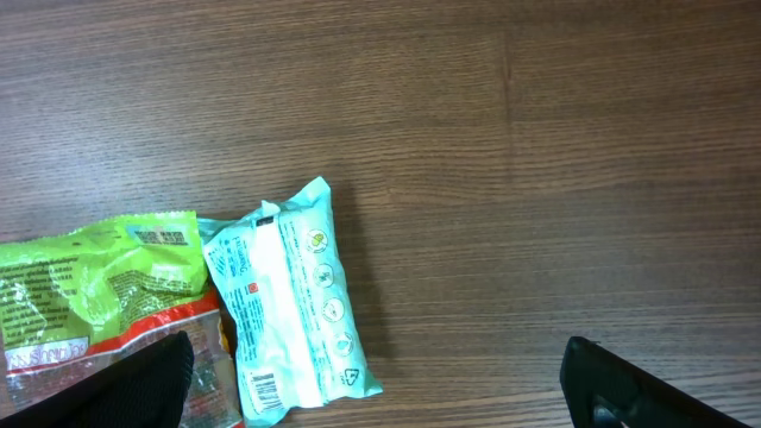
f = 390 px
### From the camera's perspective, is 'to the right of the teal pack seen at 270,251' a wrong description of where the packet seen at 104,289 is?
yes

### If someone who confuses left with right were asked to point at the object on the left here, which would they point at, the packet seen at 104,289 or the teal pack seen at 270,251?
the teal pack

